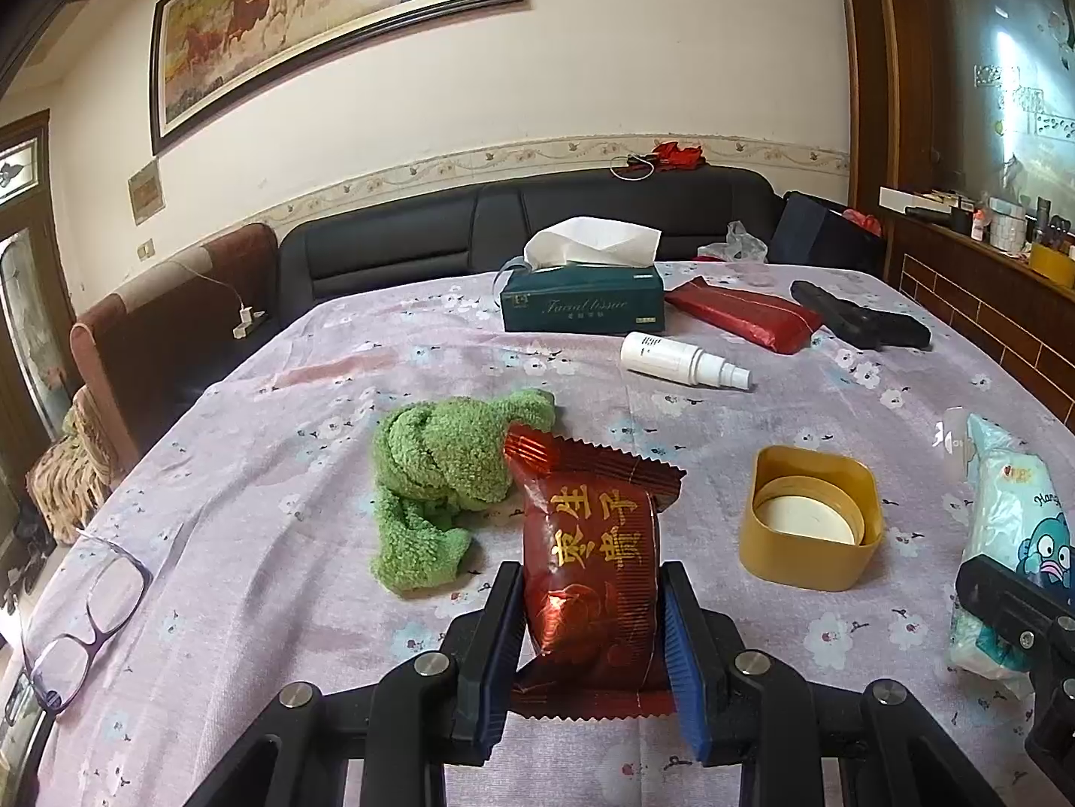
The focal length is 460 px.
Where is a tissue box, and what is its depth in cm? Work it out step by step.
Location: (585, 299)
Edges: (501, 298), (663, 298)
Apparent span = 663 - 501 = 162 px
True span ≈ 14.3 cm
Depth = focal length · true span / apparent span = 460 · 14.3 / 162 = 40.6 cm
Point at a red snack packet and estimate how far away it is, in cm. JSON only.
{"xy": [773, 323], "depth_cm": 38.9}
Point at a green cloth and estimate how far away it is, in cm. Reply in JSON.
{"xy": [438, 455], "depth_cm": 20.1}
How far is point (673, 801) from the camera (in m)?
0.119
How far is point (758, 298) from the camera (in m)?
0.431
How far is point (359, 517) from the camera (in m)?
0.233
